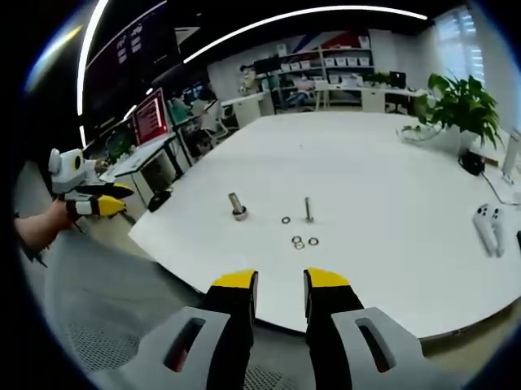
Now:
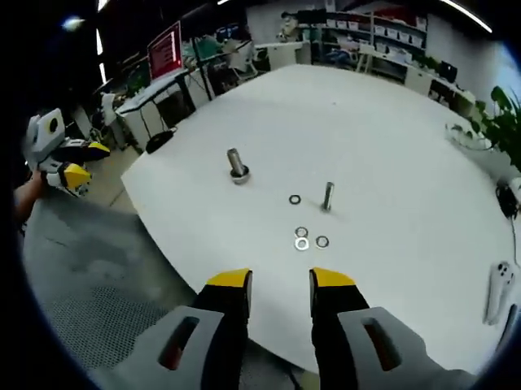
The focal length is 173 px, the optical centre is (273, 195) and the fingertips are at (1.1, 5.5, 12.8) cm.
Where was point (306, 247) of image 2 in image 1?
[302, 247]
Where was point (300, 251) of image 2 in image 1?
[298, 251]
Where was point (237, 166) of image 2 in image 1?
[237, 205]
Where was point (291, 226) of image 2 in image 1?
[287, 238]
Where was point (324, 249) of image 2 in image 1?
[316, 245]
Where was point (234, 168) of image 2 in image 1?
[235, 208]
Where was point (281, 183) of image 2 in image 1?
[272, 212]
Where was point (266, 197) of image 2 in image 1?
[263, 225]
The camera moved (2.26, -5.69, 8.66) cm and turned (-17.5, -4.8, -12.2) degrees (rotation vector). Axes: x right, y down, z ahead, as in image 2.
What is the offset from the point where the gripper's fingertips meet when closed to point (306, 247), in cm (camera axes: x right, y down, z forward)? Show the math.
In image 1: (302, 247)
Lens distortion: small
Without the rotation = (302, 247) rotated by (17.5, 4.8, 12.2) degrees = (310, 200)
Shift in y = 200 - 247 = -47 px
Pixels from centre = 200 - 195 = 5 px
Depth = (focal length × move down - pixels from centre × move ahead) / shift = (173 × (-5.69) - 5 × 8.66) / (-47) = (-984.37 - 43.3) / (-47) = -1027.67 / (-47) = 21.9 cm
Right of the camera ≈ 4.4 cm
Down from the camera ≈ 6.9 cm
From the fingertips = (right, down, depth) - fingertips = (4.4, 6.9, 21.9) - (1.1, 5.5, 12.8) = (3.3, 1.4, 9.1) cm
Between the fingers? no
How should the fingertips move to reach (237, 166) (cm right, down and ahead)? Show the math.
In image 1: (237, 205)
Lens distortion: too large to triangulate
Depth by eye ≈ 28.9 cm
Right of the camera ≈ -6.2 cm
Down from the camera ≈ -5.0 cm
From the fingertips = (right, down, depth) - fingertips = (-6.2, -5.0, 28.9) - (1.1, 5.5, 12.8) = (-7.3, -10.5, 16.1) cm
Between the fingers? no
